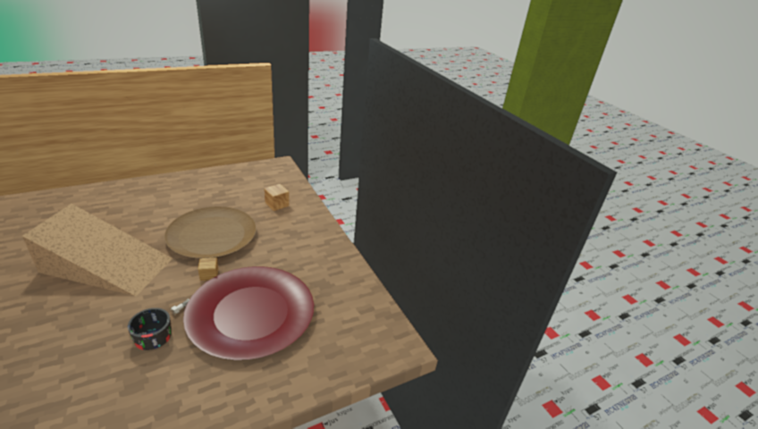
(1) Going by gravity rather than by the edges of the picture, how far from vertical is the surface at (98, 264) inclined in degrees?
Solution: approximately 67°
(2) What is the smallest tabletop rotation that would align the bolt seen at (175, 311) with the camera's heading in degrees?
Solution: approximately 29°
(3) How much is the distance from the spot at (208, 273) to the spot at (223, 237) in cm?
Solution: approximately 13 centimeters
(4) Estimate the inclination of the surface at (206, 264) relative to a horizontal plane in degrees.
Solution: approximately 2°
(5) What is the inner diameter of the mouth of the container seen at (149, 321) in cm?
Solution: approximately 5 centimeters
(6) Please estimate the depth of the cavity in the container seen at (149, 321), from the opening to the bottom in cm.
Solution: approximately 3 centimeters
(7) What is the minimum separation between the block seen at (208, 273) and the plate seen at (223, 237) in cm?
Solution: approximately 2 centimeters
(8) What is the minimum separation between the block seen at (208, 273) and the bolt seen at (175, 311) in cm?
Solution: approximately 6 centimeters
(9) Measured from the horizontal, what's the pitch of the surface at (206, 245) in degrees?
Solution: approximately 0°
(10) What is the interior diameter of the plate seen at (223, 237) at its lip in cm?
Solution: approximately 18 centimeters
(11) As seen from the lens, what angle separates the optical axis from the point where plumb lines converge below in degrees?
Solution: approximately 56°
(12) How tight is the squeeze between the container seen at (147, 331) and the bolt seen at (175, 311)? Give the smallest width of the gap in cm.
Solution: approximately 2 centimeters
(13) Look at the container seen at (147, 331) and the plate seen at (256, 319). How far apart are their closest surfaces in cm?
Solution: approximately 2 centimeters
